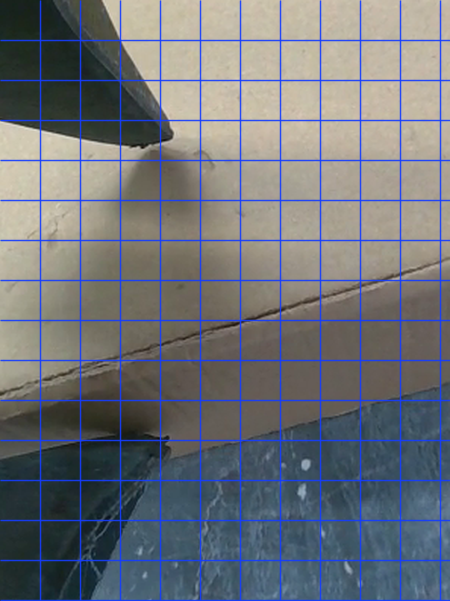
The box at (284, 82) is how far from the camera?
14.9 centimeters
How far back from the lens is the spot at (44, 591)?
7.4 centimeters
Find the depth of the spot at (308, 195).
13.0 centimeters
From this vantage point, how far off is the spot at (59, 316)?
13.1 centimeters
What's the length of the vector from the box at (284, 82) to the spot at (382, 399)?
8.9 centimeters
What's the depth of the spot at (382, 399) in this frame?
16.6 centimeters
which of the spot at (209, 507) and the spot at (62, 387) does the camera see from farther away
the spot at (209, 507)
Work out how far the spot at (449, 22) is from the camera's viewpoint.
14.6 centimeters
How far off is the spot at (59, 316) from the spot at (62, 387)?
1.7 centimeters
